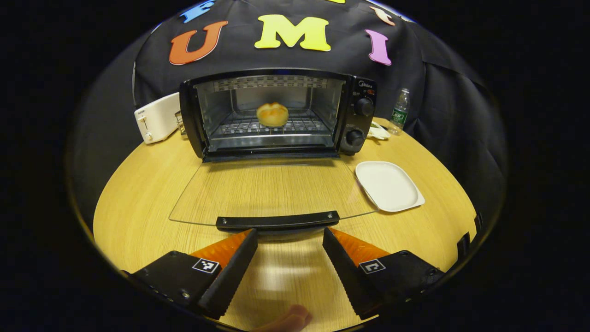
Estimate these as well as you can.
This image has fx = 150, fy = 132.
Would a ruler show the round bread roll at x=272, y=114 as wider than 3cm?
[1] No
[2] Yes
2

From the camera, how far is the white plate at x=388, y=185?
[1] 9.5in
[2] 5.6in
1

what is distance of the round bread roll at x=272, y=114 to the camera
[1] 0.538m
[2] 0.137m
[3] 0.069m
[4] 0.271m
4

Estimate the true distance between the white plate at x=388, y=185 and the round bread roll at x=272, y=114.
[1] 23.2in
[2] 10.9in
2

